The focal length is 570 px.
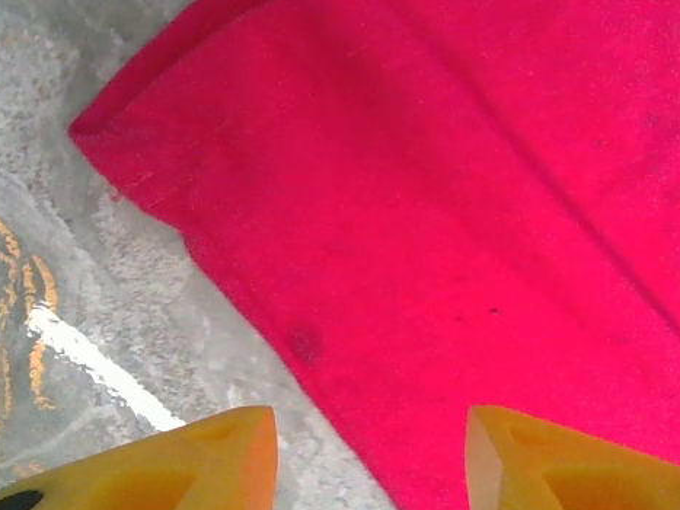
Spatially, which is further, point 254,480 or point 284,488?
point 284,488

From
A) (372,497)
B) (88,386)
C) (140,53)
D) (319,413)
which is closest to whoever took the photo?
(140,53)

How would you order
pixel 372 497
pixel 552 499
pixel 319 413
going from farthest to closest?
pixel 372 497, pixel 319 413, pixel 552 499

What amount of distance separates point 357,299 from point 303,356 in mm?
23

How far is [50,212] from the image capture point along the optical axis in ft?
0.434

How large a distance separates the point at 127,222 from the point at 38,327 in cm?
3.3

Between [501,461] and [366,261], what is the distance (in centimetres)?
9.5

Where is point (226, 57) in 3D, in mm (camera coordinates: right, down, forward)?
(-26, -46, 131)

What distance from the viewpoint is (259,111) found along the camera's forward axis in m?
0.138

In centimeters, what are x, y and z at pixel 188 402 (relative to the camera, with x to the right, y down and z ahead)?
(-4.2, 4.1, 16.2)

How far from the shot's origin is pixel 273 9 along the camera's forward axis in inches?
5.14

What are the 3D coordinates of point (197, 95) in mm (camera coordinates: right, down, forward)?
(-33, -37, 132)

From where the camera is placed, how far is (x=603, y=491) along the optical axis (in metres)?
0.072

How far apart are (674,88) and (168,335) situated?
0.172 metres

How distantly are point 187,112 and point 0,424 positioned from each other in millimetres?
91

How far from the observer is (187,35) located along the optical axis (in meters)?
0.127

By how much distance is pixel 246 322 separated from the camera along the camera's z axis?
159mm

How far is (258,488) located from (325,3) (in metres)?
0.106

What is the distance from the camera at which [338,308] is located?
166mm

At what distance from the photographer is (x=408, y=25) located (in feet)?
0.464

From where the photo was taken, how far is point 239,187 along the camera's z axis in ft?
0.470

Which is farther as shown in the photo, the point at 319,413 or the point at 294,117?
the point at 319,413

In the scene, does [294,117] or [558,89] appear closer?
[294,117]
